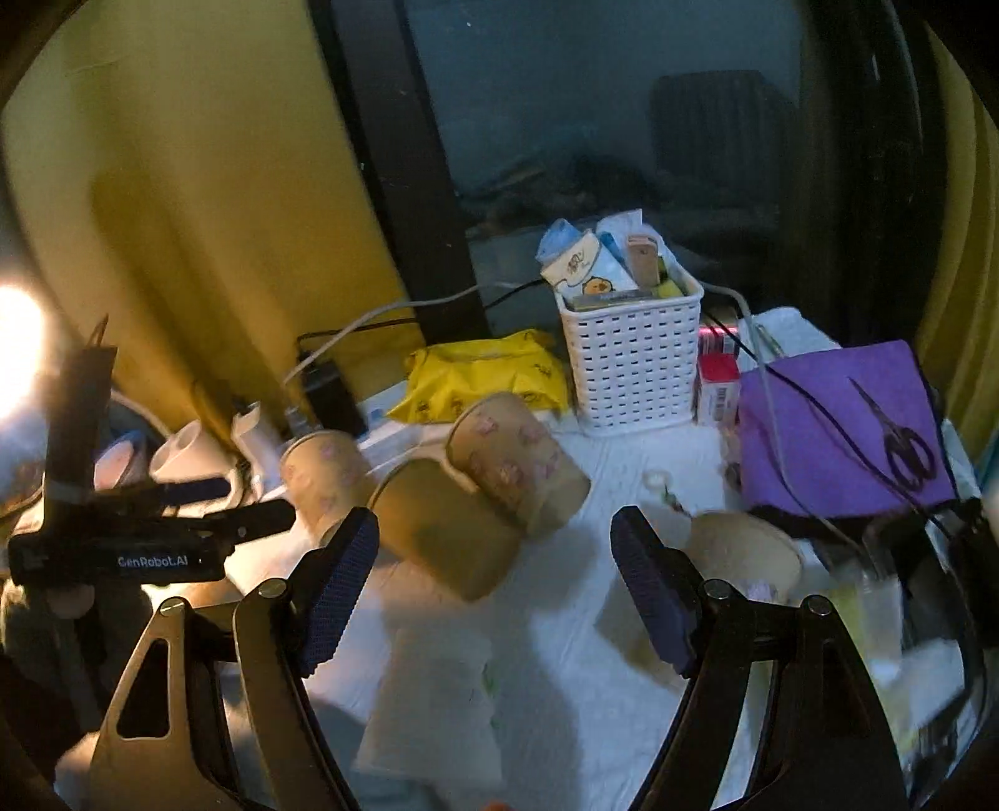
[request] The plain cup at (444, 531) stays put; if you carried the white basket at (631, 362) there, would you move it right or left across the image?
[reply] left
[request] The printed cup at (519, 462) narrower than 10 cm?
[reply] yep
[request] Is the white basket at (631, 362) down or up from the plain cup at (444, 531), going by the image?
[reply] up
